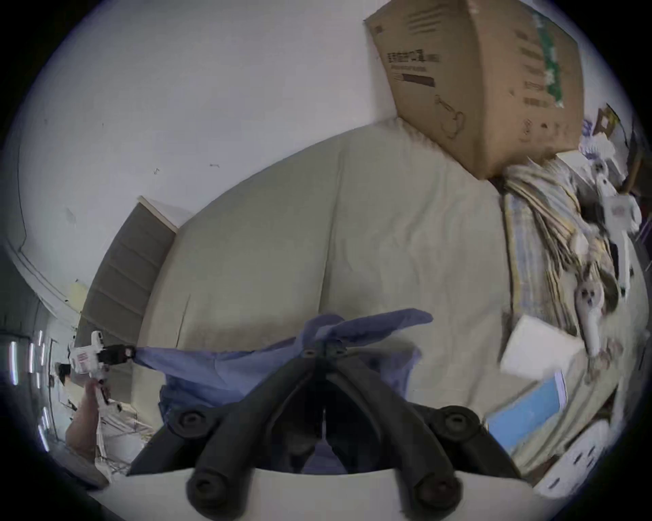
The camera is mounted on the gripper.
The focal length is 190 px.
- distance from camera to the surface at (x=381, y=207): 41 cm
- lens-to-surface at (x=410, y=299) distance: 28 cm
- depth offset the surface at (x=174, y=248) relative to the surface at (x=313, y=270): 51 cm
